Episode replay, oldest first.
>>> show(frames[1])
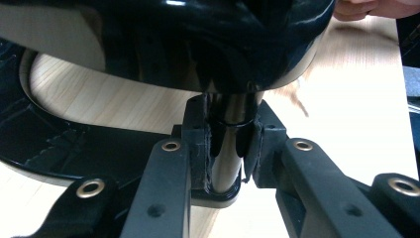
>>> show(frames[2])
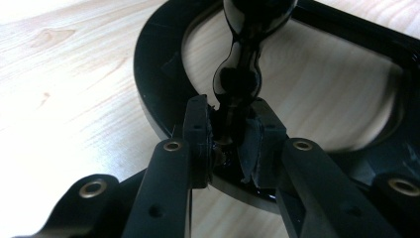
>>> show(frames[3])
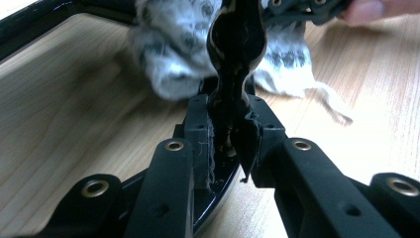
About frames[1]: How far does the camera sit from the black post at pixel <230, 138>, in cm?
8.5 cm
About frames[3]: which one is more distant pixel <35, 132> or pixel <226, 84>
Pixel <35, 132>
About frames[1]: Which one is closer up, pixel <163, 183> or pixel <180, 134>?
Pixel <163, 183>
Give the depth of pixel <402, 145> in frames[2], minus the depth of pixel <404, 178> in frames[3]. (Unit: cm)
7.4 cm
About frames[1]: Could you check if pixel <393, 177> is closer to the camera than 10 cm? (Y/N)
Y
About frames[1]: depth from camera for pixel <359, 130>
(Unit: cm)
16.4 cm
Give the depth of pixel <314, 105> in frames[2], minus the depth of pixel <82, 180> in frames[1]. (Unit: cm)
11.3 cm
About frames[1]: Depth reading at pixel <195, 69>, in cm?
5.3 cm
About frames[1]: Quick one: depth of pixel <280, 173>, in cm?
8.1 cm
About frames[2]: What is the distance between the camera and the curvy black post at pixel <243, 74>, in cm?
8.5 cm
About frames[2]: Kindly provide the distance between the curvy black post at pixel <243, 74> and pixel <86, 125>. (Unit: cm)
12.0 cm
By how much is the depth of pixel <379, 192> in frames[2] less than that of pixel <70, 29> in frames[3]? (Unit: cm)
14.2 cm
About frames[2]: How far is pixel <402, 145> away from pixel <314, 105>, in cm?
6.1 cm
